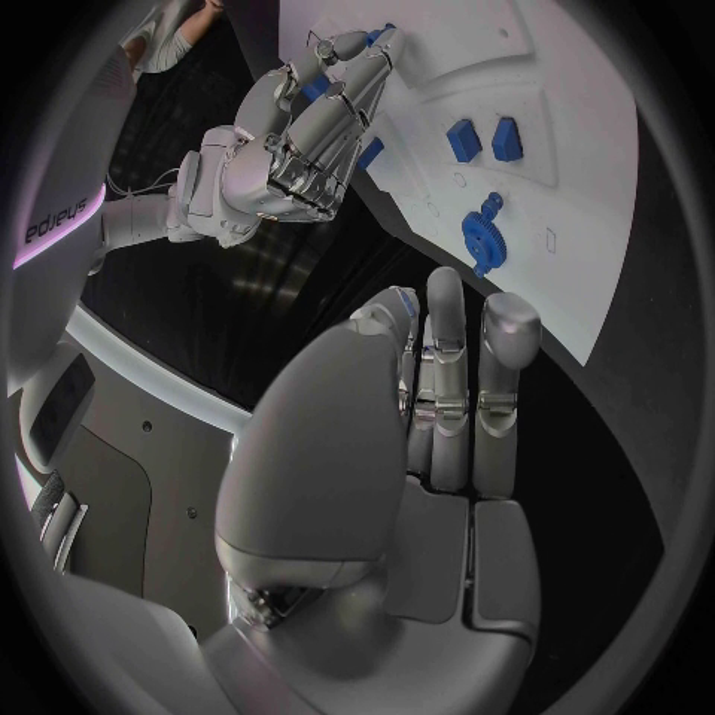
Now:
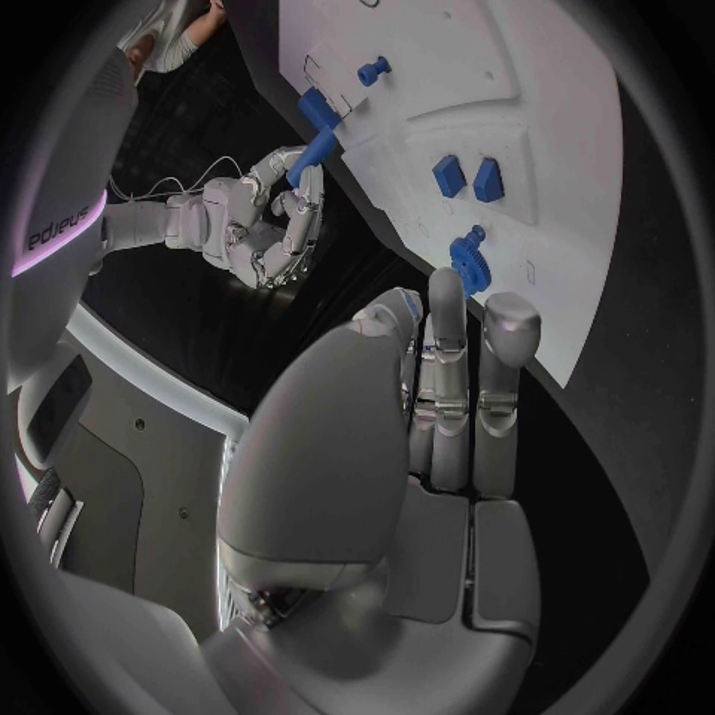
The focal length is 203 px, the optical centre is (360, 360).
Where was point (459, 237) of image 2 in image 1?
[472, 211]
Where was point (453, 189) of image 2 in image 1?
[469, 154]
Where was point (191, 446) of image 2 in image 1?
[198, 447]
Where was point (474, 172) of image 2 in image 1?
[491, 133]
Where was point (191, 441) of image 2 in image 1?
[198, 442]
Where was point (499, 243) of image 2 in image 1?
[517, 211]
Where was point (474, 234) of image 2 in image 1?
[491, 201]
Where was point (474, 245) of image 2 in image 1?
[491, 214]
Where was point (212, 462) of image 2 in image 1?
[220, 461]
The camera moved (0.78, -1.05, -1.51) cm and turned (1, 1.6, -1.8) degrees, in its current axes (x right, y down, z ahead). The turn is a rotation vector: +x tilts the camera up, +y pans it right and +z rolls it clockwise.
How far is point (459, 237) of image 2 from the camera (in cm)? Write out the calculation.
In image 1: (472, 211)
Lens distortion: too large to triangulate
Depth ≈ 19.7 cm
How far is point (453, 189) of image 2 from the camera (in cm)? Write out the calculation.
In image 1: (469, 154)
Lens distortion: too large to triangulate
Depth ≈ 12.0 cm
